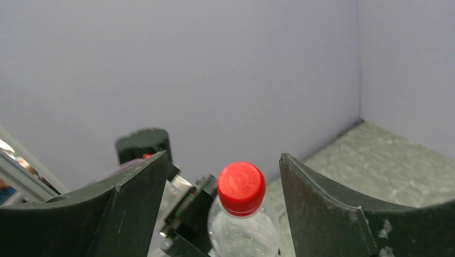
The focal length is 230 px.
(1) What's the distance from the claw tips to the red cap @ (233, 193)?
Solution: Roughly 0.024 m.
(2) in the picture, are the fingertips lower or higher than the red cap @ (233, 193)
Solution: Higher.
